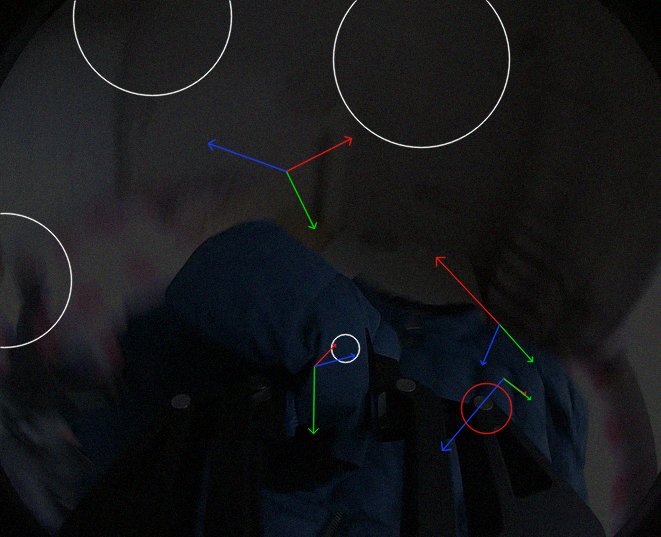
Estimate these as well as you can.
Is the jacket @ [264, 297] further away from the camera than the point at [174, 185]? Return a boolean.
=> False
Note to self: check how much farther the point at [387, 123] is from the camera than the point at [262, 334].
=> 720 mm
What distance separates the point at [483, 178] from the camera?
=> 775 mm
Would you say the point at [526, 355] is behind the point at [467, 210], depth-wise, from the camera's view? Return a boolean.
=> False
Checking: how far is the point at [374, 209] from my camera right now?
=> 969 mm
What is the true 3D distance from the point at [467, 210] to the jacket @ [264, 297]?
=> 971 mm
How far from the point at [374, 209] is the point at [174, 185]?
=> 1115 mm
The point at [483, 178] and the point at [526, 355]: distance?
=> 763 mm
